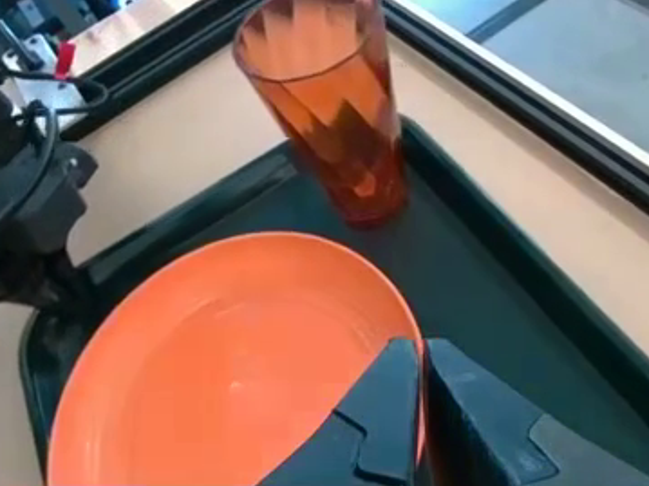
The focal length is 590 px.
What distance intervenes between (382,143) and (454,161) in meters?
0.08

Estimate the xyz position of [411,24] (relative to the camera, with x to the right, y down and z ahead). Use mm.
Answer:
(86, -214, 582)

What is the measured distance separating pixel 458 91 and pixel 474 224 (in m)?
0.15

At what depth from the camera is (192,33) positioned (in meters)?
0.69

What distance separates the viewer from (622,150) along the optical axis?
41.8 centimetres

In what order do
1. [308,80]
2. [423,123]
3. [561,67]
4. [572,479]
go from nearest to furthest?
[572,479], [308,80], [423,123], [561,67]

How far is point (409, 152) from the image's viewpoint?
489 mm

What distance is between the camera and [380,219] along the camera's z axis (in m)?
0.46

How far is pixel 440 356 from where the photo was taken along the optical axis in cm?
9.3

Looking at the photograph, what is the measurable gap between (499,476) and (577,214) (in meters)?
0.40

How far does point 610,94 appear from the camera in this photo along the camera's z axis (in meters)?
1.61

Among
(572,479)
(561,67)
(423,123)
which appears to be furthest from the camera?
(561,67)

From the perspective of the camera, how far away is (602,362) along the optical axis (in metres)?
0.34

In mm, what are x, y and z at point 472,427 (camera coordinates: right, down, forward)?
(18, 23, 70)

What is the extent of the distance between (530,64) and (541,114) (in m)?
1.47

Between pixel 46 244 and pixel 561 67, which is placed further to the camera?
pixel 561 67

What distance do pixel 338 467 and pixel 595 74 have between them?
1.87m

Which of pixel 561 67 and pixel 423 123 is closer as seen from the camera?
pixel 423 123

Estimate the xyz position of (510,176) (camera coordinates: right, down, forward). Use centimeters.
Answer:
(14.6, -5.2, 45.4)

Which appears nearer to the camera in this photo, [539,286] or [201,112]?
[539,286]

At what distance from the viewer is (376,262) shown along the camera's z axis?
17.39 inches

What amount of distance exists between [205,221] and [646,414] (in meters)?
0.37

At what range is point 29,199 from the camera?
0.38m
